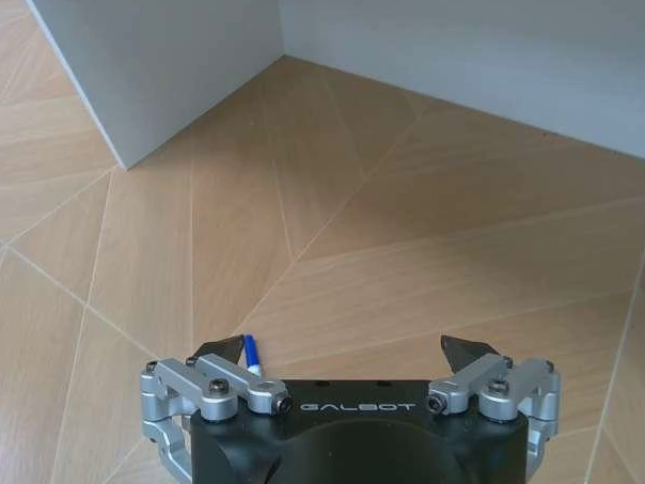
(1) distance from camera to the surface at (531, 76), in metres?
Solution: 0.688 m
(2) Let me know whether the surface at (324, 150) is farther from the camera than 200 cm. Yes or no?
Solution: no
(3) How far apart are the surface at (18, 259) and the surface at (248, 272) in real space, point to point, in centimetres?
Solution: 36.5 cm
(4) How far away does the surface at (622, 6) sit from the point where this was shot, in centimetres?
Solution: 55.9 cm
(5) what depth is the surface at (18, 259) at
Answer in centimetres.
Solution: 63.4 cm
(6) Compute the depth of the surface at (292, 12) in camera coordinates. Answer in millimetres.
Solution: 875 mm
